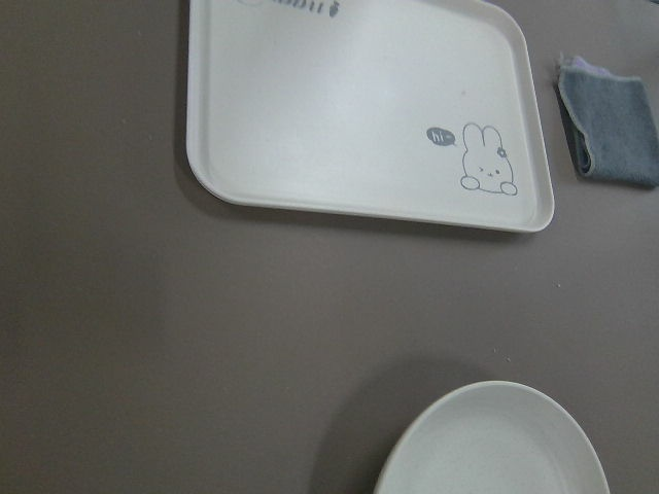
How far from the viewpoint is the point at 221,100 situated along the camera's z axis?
32.4 cm

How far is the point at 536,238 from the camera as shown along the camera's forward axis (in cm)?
41.2

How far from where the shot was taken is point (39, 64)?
0.284 meters

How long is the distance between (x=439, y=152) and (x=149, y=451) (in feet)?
0.970

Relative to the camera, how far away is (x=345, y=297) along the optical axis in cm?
32.5

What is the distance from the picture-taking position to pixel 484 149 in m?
0.411

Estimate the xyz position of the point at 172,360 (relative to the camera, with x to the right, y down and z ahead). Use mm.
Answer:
(-89, 63, 272)

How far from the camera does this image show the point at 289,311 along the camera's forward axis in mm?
307

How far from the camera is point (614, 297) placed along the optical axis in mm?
433

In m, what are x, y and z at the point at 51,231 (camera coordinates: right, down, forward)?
(-0.154, -0.010, 0.264)

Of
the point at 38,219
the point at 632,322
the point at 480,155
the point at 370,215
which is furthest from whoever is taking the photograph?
the point at 632,322

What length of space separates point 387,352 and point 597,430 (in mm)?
201

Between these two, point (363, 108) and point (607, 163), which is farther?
point (607, 163)

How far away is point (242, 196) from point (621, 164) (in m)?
0.383

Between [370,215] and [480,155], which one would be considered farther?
[480,155]

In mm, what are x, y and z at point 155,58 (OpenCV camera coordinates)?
(-114, -126, 315)

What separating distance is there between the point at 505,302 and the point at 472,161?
0.120 m

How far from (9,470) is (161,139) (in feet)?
0.647

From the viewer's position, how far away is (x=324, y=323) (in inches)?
12.38

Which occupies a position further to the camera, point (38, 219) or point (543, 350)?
point (543, 350)

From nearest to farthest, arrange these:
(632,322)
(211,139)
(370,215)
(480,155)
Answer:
(211,139) → (370,215) → (480,155) → (632,322)

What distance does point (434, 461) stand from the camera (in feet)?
1.028

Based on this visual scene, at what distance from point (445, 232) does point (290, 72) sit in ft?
0.551
